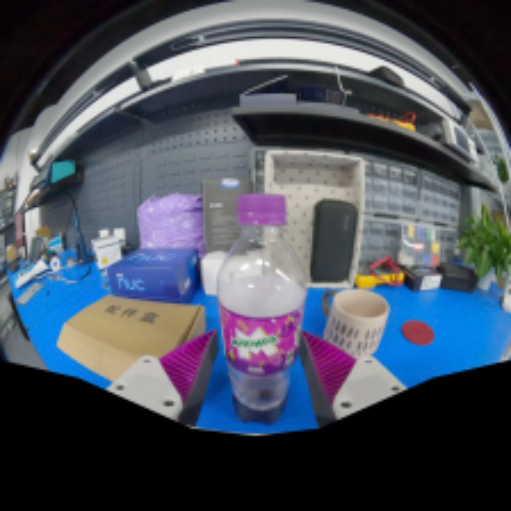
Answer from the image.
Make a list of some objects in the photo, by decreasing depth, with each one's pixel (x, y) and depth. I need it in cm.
- purple plastic bag: [174, 220], 52.2 cm
- dark gray box: [220, 197], 49.6 cm
- black rectangular case: [334, 229], 45.8 cm
- blue NUC box: [158, 274], 37.0 cm
- beige patterned mug: [357, 318], 23.2 cm
- brown cardboard box: [108, 336], 20.5 cm
- purple-capped plastic bottle: [261, 293], 10.8 cm

